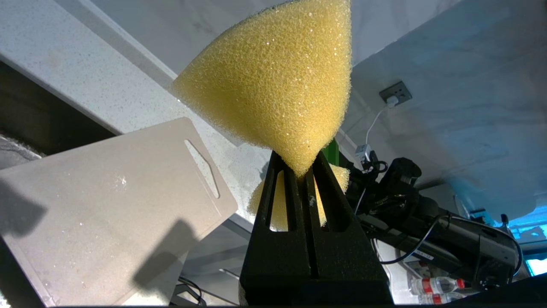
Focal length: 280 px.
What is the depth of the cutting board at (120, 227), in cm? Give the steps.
Actual size ≈ 25.6 cm
Opposite edges: (96, 143), (139, 289)
Apparent size = √((139 − 96)² + (289 − 143)²) = 152 px
Depth = focal length × actual size ÷ apparent size = 280 × 25.6 ÷ 152 = 47.2 cm
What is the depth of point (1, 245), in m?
0.36
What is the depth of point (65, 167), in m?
0.43
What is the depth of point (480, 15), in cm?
79.2
